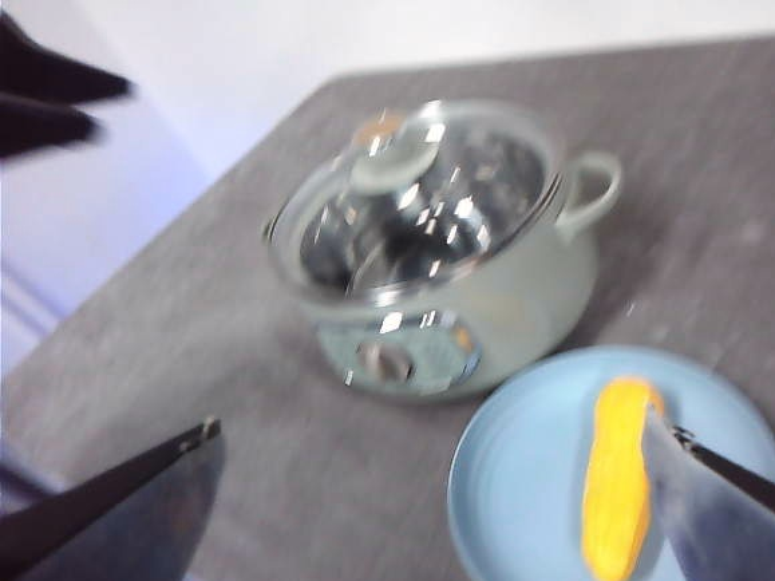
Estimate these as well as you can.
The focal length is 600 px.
From the fingertips, how would one move along the gripper's axes to arrive at the light-blue plate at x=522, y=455 in millimeters?
=> Right 59 millimeters, down 170 millimeters, forward 245 millimeters
Shift the hand to face the corn: how much over and up or down in millimeters?
=> Right 105 millimeters, down 144 millimeters
Work out how far the corn is from the camera's viewpoint. Report lengths in millimeters.
=> 354 millimeters
